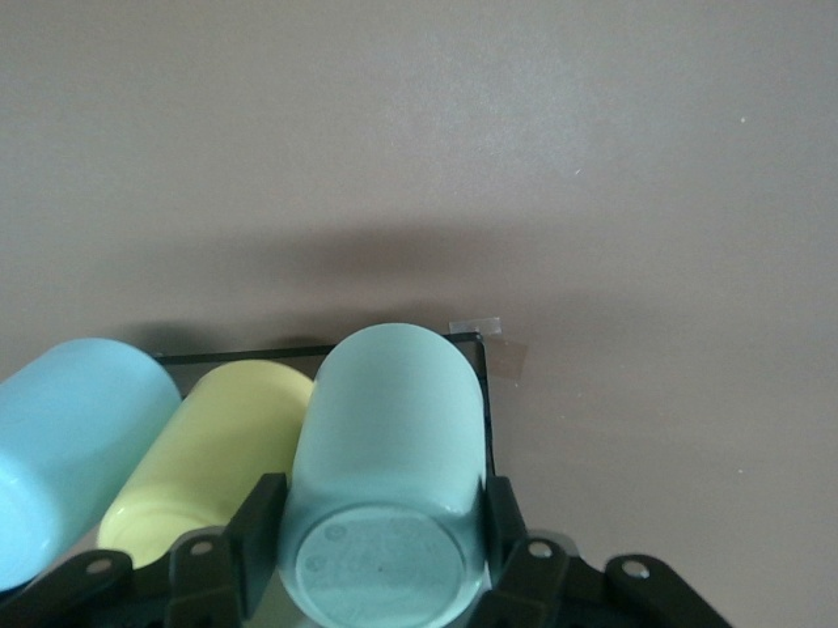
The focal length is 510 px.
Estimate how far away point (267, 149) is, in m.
0.281
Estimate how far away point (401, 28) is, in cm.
26.2
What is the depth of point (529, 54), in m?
0.263
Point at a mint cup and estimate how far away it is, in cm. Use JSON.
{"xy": [385, 459], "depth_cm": 13.4}
